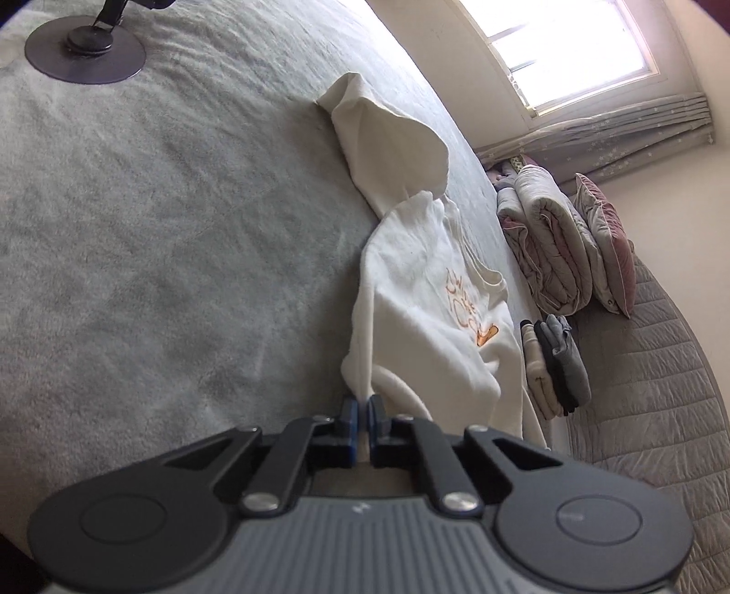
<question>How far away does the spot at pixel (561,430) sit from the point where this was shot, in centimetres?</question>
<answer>84.1 cm</answer>
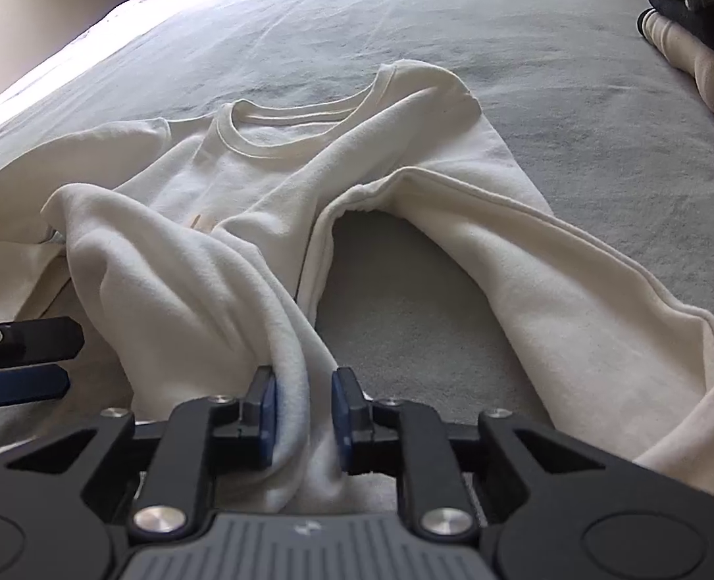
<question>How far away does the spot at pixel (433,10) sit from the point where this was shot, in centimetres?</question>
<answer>51.0 cm</answer>
